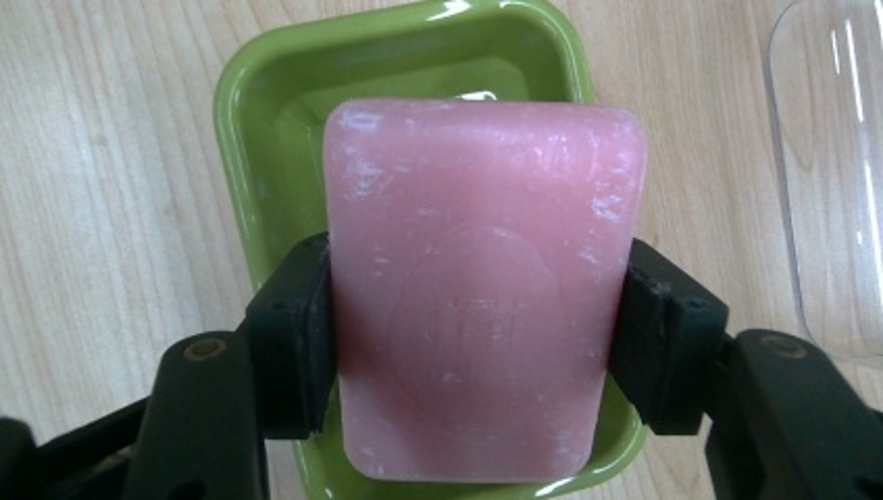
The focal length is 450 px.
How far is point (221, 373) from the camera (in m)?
0.060
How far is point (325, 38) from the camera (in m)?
0.105
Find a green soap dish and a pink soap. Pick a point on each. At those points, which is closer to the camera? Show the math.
Green soap dish: pixel (259, 115), depth ≈ 11.0 cm
Pink soap: pixel (480, 298), depth ≈ 7.0 cm
Comparison: 7.0 < 11.0
Closer to the camera: pink soap
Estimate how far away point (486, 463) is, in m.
0.081
